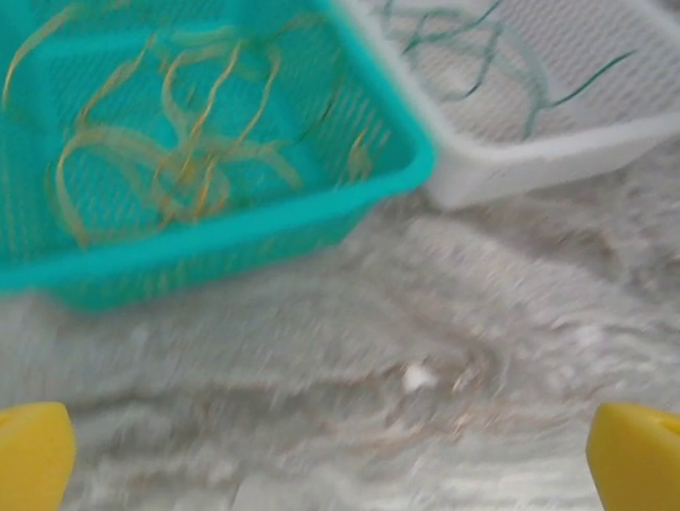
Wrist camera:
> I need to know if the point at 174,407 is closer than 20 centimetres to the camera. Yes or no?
no
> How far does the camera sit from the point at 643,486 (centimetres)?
8.2 centimetres
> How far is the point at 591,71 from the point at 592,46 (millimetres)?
23 millimetres
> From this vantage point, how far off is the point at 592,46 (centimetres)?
47.7 centimetres
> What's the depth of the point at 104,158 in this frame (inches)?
15.2 inches
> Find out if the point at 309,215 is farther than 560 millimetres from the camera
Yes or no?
no
